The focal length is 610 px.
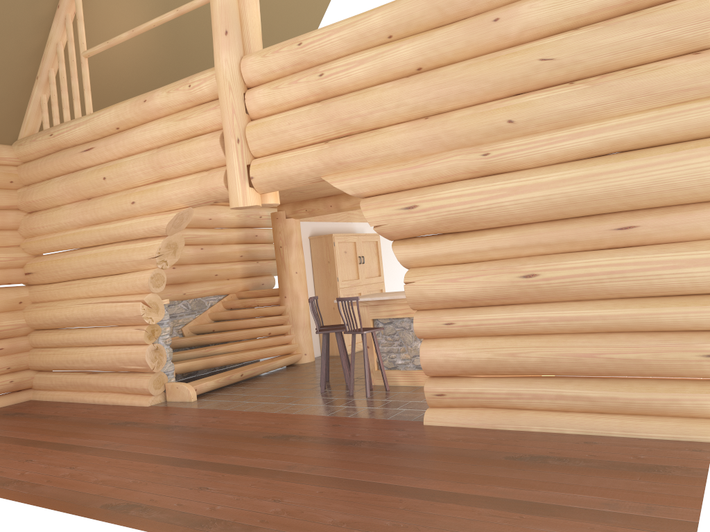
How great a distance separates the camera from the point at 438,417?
631cm

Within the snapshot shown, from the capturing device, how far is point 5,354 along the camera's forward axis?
10287 millimetres

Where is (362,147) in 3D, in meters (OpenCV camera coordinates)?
(0.09, -1.29, 6.70)

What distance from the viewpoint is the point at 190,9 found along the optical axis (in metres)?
8.36

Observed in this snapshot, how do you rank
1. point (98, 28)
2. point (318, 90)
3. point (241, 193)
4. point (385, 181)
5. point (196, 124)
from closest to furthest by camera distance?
point (385, 181)
point (318, 90)
point (241, 193)
point (196, 124)
point (98, 28)

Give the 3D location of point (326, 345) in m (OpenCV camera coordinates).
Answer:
(-0.40, 1.14, 8.86)

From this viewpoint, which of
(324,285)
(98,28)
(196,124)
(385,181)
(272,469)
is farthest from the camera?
(324,285)

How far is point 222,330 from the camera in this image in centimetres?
1145

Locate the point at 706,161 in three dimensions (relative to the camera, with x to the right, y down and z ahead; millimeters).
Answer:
(2808, -833, 4907)

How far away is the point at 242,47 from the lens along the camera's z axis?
7.80 m

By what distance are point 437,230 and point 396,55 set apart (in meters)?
1.91

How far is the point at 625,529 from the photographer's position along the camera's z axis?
3614 mm

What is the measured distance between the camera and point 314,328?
1228cm

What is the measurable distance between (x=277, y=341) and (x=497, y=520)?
7852 millimetres

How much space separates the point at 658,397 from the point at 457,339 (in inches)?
74.4

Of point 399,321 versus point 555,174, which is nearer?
point 555,174

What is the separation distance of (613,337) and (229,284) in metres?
8.16

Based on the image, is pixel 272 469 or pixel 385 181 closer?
pixel 272 469

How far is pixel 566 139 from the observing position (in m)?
5.57

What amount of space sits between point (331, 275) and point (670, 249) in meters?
7.63

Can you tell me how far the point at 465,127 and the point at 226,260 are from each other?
285 inches

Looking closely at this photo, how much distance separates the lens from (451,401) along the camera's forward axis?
630 cm

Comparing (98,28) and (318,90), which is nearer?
(318,90)
